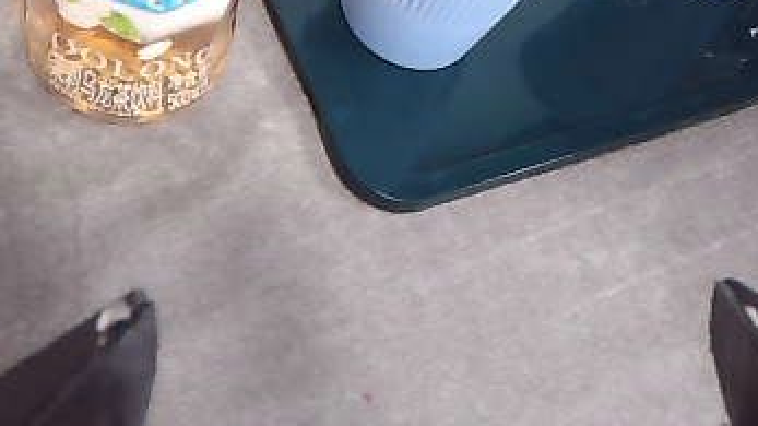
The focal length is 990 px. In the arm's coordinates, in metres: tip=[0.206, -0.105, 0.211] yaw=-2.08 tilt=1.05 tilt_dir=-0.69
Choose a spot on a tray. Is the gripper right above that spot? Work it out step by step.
Tray: at (593, 77)
Where the gripper would land: below the picture
Offset right in the picture ≈ 0.119 m
Offset up in the picture ≈ 0.193 m
Picture right, in the arm's axes = (cos(yaw), sin(yaw)) = (cos(-2.08), sin(-2.08)) = (-0.487, -0.873)
Picture up, in the arm's axes = (-sin(yaw), cos(yaw)) = (0.873, -0.487)
Move = offset right · picture right + offset up · picture up = 0.119 · (-0.487, -0.873) + 0.193 · (0.873, -0.487) = (0.111, -0.198) m
Target = tip + move = (0.206, -0.105) + (0.111, -0.198) = (0.317, -0.303) m
Distance to move = √(0.111² + (-0.198)²) = 0.227 m
Lined up (within 0.02 m)? 0.227 ≥ 0.02, so no
